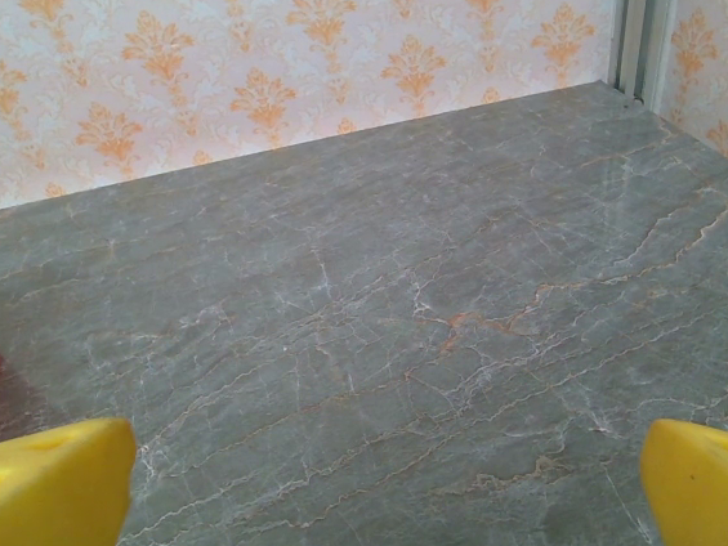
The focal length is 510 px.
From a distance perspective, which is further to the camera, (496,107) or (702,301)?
(496,107)

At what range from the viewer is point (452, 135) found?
0.414 metres

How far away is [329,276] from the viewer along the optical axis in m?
0.298

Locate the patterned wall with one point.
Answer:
(293,27)

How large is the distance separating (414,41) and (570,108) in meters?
0.150

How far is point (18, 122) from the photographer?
0.450 meters

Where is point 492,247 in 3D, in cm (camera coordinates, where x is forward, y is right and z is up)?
(29.0, 7.5, 1.5)

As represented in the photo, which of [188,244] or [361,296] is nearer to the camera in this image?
[361,296]

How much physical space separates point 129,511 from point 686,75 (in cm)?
49.6

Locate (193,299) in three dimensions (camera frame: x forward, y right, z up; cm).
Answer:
(30.5, -10.1, -1.6)

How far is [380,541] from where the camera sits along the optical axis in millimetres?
177

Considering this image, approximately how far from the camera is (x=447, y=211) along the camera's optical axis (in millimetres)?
327

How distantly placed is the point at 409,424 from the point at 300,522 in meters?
0.056

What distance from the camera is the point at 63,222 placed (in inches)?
16.48

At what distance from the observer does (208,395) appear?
0.801 feet

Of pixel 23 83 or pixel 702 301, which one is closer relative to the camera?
pixel 702 301

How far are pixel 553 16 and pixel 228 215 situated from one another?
340mm

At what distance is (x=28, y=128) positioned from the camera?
1.485 ft
